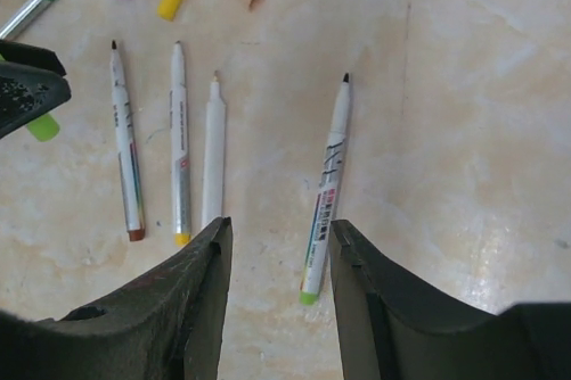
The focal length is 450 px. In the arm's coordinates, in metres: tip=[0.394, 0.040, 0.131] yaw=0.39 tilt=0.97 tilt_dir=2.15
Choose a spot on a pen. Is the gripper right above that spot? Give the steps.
Pen: at (325, 206)
Spot straight below the gripper: (339, 213)
Error right in the picture ≈ -0.008 m
Error up in the picture ≈ 0.003 m
Picture right, in the arm's axes = (cos(yaw), sin(yaw)) = (cos(0.39), sin(0.39)) = (0.925, 0.380)
Picture up, in the arm's axes = (-sin(yaw), cos(yaw)) = (-0.380, 0.925)
Move = error right · picture right + error up · picture up = -0.008 · (0.925, 0.380) + 0.003 · (-0.380, 0.925) = (-0.009, 0.000) m
New position = tip + move = (0.394, 0.040) + (-0.009, 0.000) = (0.385, 0.040) m
Length of the move = √((-0.009)² + 0.000²) = 0.009 m
Lined up (within 0.02 m)? 0.009 < 0.02, so yes
